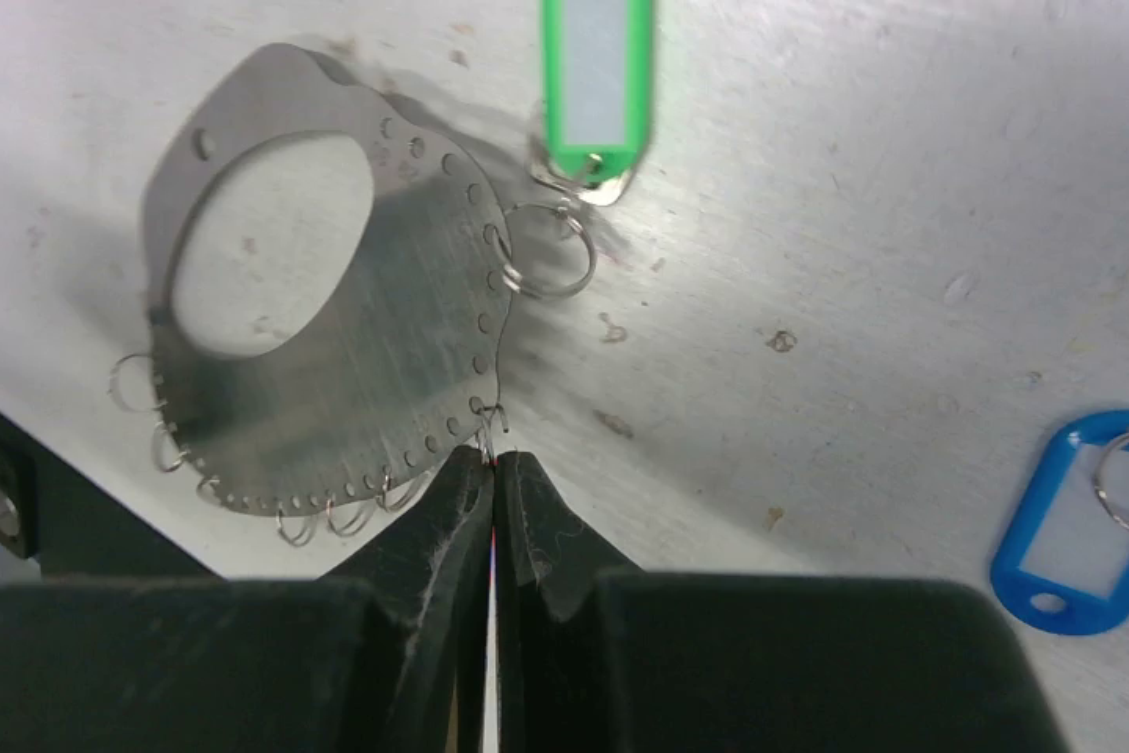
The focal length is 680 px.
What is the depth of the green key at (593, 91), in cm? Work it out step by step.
Actual size ≈ 2.2 cm
Edge pixels: (546, 91), (649, 91)
Size in pixels = 649 − 546 = 103 px
Depth = focal length × actual size ÷ size in pixels = 680 × 2.2 ÷ 103 = 14.5 cm
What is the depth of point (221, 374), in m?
0.23
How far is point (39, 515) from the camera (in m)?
0.34
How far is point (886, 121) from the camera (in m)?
0.12
